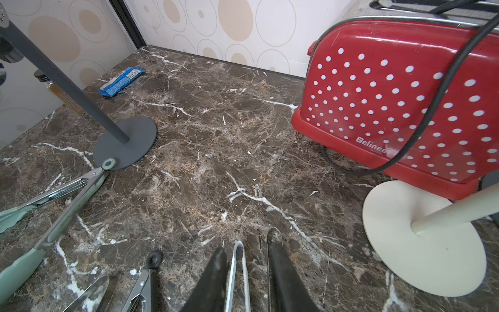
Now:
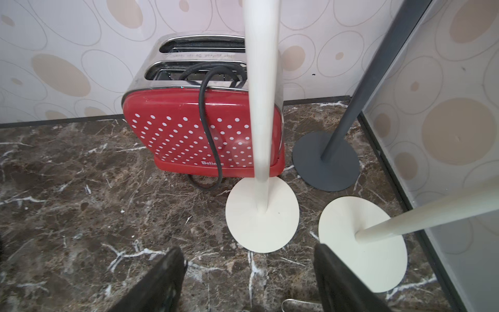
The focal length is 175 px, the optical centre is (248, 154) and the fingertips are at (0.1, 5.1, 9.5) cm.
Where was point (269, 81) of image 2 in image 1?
out of view
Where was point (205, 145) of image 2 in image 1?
[394, 117]
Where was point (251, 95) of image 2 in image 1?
out of view
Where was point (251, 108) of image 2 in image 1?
out of view
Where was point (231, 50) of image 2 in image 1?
out of view
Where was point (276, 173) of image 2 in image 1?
[452, 195]
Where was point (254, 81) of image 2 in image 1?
out of view
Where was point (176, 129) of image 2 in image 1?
[377, 81]
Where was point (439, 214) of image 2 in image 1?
out of view
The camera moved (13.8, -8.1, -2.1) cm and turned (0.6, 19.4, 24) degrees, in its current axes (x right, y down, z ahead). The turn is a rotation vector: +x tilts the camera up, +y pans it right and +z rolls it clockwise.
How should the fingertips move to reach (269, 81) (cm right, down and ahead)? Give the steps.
Match in image 1: out of view, so can't triangulate
Depth by eye ≈ 11.0 cm
Right of the camera ≈ 1.3 cm
Down from the camera ≈ -4.3 cm
From the fingertips = (right, down, depth) − fingertips = (1.3, -4.3, 11.0) − (0.1, 5.1, 9.5) = (1.2, -9.4, 1.5) cm
Would closing now pinch that exact spot? no
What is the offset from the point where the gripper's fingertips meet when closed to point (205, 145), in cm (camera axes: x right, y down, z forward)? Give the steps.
Match in image 1: (394, 117)
Lens distortion: small
Without the rotation = (394, 117) rotated by (-0.6, -19.4, -24) degrees = (293, 89)
Disparity in x = 293 − 205 = 88 px
Pixels from centre = 293 − 248 = 45 px
Depth = (focal length × move right − pixels from centre × move ahead) / disparity = (175 × 13.8 − 45 × (-2.1)) / 88 = (2415 − (-94.5)) / 88 = 2509.5 / 88 = 28.5 cm
Right of the camera = (x − centre x) × depth / focal length = (205 − 248) × 28.5 / 175 = -7.0 cm
Down from the camera = (y − centre y) × depth / focal length = (145 − 154) × 28.5 / 175 = -1.5 cm
From the fingertips = (right, down, depth) − fingertips = (-7.0, -1.5, 28.5) − (0.1, 5.1, 9.5) = (-7.1, -6.6, 19.0) cm
Would closing now pinch that exact spot? no
